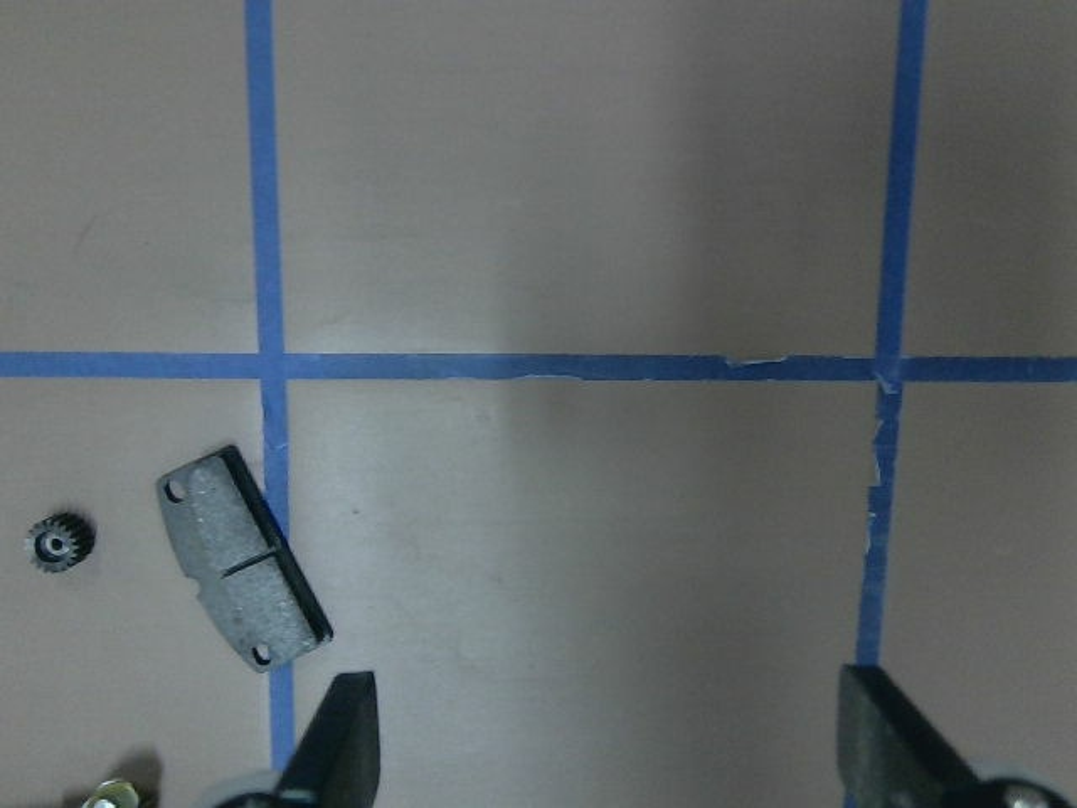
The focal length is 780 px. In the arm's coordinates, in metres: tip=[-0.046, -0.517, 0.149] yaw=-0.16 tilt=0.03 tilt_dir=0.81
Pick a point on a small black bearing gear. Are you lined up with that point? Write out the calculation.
Small black bearing gear: at (61, 539)
Where the gripper would land: (570, 515)
Gap right in the picture ≈ -0.202 m
Gap up in the picture ≈ -0.004 m
Picture right, in the arm's axes = (cos(yaw), sin(yaw)) = (cos(-0.16), sin(-0.16)) = (0.987, -0.159)
Picture up, in the arm's axes = (-sin(yaw), cos(yaw)) = (0.159, 0.987)
Move = gap right * picture right + gap up * picture up = -0.202 * (0.987, -0.159) + (-0.004) * (0.159, 0.987) = (-0.200, 0.028) m
New position = tip + move = (-0.046, -0.517) + (-0.200, 0.028) = (-0.246, -0.489) m
Distance to move = sqrt((-0.200)^2 + 0.028^2) = 0.202 m
Lined up (within 0.02 m)? 0.202 >= 0.02, so no
